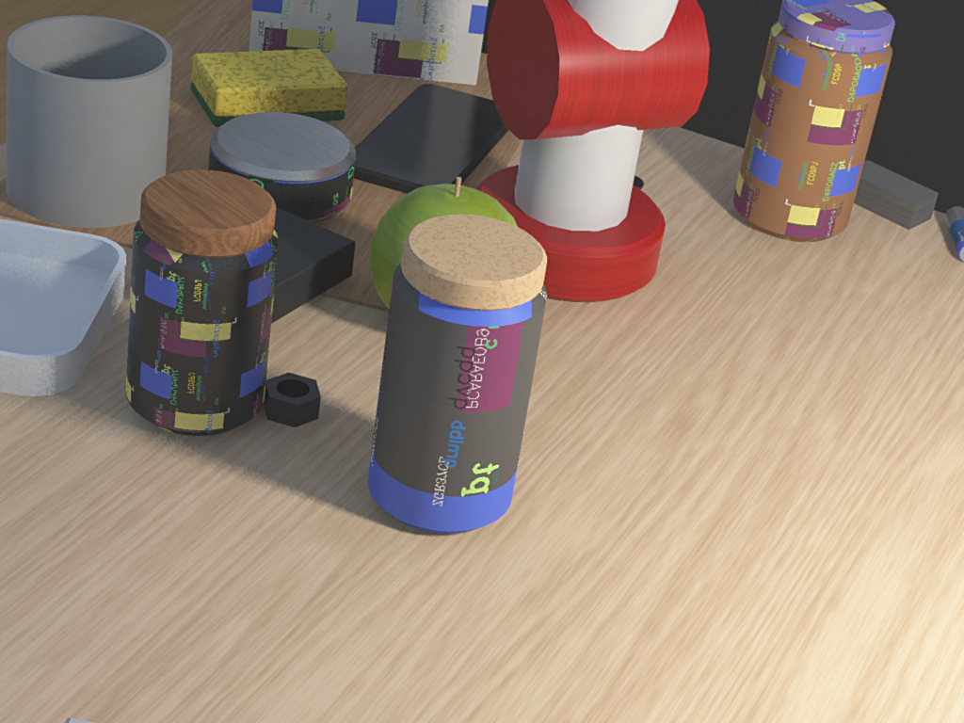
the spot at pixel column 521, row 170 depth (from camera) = 1125 millimetres
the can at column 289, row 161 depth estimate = 1138 millimetres
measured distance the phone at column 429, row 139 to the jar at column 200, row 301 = 367 millimetres
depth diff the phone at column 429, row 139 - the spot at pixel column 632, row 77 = 186 millimetres
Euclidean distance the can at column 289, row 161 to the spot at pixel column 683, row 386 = 264 millimetres
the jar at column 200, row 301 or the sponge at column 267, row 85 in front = the jar
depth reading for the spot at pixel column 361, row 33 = 1324 millimetres
